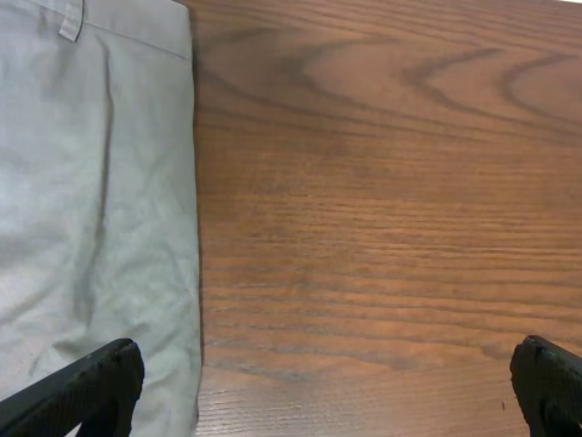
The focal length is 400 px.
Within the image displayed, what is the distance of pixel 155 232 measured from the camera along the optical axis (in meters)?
0.278

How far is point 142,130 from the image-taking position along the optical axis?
0.287 m

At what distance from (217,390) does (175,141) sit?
0.590 feet

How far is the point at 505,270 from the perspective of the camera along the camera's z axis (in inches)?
12.79

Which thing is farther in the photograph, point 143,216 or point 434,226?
point 434,226

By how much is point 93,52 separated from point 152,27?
0.144 ft

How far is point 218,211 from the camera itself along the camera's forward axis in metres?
0.308

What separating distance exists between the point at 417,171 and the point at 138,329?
9.67 inches

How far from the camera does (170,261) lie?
277 mm

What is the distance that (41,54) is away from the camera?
0.273 meters

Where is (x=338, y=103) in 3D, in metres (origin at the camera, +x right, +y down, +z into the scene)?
(0.042, -0.098, 0.336)

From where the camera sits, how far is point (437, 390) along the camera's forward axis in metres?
0.300

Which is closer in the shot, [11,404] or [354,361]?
[11,404]

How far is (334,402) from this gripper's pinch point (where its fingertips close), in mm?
222

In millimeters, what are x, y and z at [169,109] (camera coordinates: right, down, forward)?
(-87, -79, 295)

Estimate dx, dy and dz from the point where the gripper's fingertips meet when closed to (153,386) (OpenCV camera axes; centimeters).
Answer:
(-9.5, 7.3, 16.3)

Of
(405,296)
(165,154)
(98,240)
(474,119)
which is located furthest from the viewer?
(474,119)

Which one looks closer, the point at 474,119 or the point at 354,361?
the point at 354,361

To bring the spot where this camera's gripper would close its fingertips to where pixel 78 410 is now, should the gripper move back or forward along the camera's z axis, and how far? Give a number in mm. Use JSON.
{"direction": "back", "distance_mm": 19}

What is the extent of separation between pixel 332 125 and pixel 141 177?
0.155m

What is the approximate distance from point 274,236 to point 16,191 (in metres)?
0.165

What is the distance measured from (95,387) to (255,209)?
235mm

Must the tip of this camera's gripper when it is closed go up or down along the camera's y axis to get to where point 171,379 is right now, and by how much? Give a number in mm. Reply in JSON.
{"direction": "down", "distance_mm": 70}

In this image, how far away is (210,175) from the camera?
31.2cm

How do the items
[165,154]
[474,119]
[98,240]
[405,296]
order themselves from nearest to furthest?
1. [98,240]
2. [165,154]
3. [405,296]
4. [474,119]

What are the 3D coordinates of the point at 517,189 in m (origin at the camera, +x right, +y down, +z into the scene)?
(0.207, -0.026, 0.341)

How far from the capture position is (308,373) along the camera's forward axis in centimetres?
29.2
